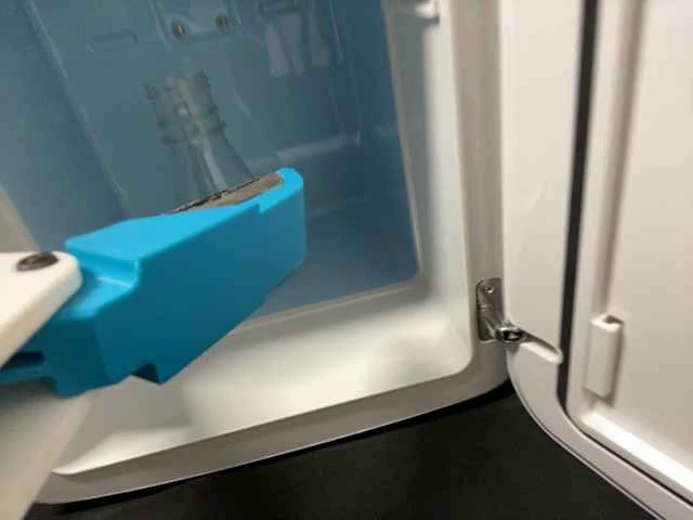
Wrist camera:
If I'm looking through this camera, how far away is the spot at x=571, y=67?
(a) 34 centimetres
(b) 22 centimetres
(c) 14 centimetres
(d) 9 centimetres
(c)
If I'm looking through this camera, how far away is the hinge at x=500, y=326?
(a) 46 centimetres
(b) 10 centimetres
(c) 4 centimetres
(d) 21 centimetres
(d)
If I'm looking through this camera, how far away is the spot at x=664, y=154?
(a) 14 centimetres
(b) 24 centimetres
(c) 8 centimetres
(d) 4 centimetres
(a)
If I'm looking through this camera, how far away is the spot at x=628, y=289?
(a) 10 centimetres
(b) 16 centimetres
(b)
